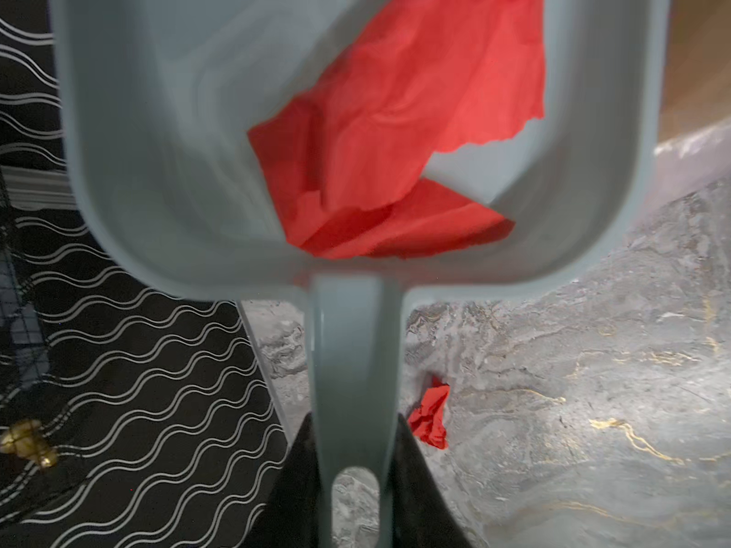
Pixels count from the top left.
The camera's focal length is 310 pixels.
> Now determine: the crumpled red paper scrap @ x=397, y=133 or the surface at x=481, y=354, which is farther from the camera?
the surface at x=481, y=354
> Tell me the distance from the viewpoint to the surface at x=627, y=463. In metres, please.
0.325 meters
> I'd like the distance from the camera to the pale blue dustpan @ x=141, y=165. In metres, please.
0.072 meters
> Can you tell if the surface at x=154, y=276 is more than 0.03 meters away from the camera? Answer yes or no.
yes
> Which of the surface at x=99, y=362 or the surface at x=294, y=460 is the shorter distance from the camera?
the surface at x=294, y=460
> closer to camera: the surface at x=170, y=403 or the surface at x=618, y=166?
the surface at x=618, y=166
